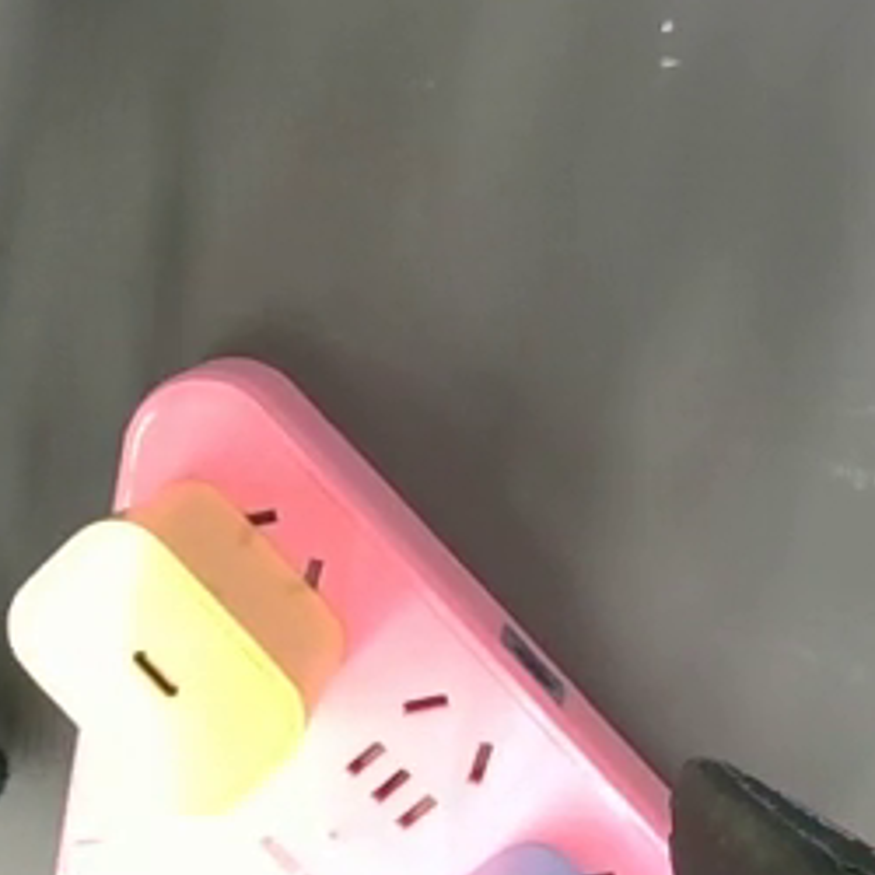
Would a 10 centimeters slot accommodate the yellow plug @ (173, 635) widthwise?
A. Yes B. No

A

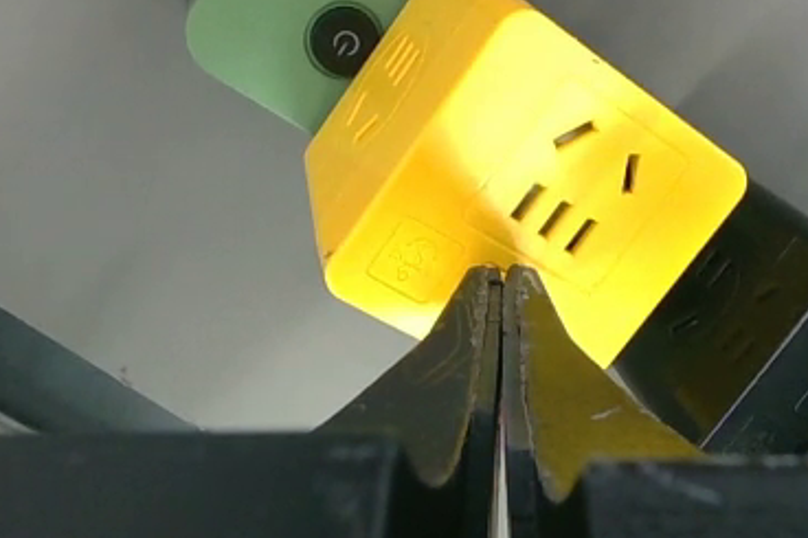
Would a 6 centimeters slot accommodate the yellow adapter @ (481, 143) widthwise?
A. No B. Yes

A

